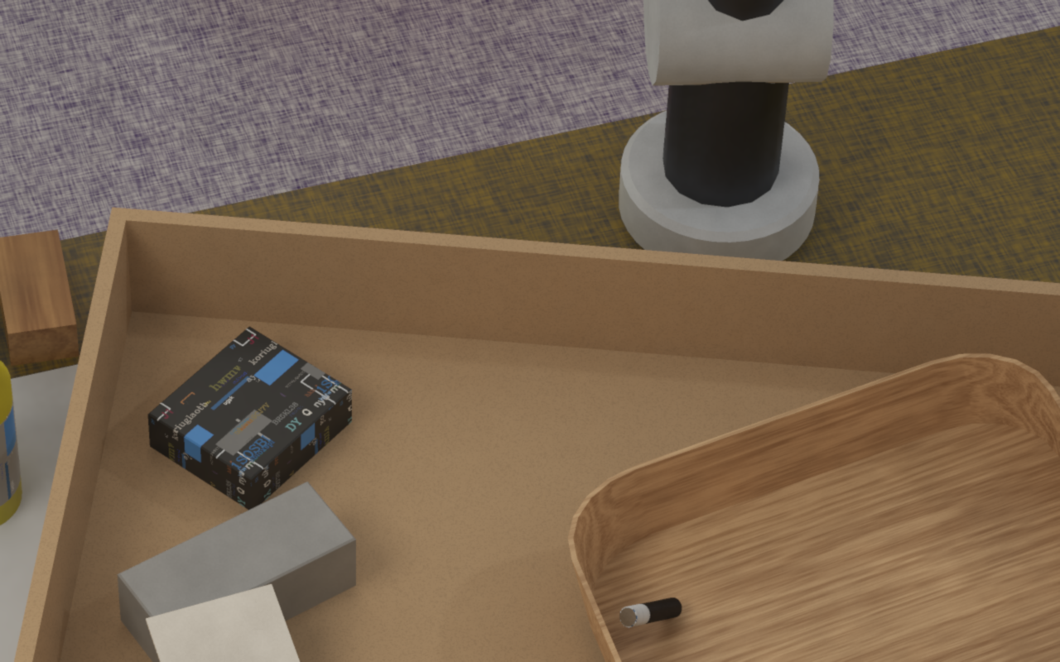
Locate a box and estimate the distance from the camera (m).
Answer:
(250, 418), 2.001 m

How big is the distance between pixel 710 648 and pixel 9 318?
0.431 meters

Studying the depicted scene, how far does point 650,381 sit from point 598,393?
0.098ft

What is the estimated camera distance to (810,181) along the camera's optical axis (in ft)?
6.982

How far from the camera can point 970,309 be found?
203.3cm

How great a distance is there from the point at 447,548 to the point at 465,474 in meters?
0.051

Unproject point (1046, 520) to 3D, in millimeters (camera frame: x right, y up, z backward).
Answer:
(262, -96, -1928)

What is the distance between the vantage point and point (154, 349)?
2069 millimetres

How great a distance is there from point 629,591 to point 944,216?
13.57 inches

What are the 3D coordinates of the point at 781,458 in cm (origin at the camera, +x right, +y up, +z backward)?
(13.0, -6.6, -196.8)

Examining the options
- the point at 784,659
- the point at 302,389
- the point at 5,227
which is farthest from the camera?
the point at 5,227

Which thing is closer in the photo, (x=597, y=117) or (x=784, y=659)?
(x=784, y=659)

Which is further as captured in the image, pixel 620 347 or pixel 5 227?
pixel 5 227

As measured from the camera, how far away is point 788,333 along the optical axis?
6.752 feet

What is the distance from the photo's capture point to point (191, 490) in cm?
200.2

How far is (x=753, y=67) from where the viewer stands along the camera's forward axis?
2.022 metres

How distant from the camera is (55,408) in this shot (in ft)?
6.698

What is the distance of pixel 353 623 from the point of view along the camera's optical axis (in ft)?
6.384
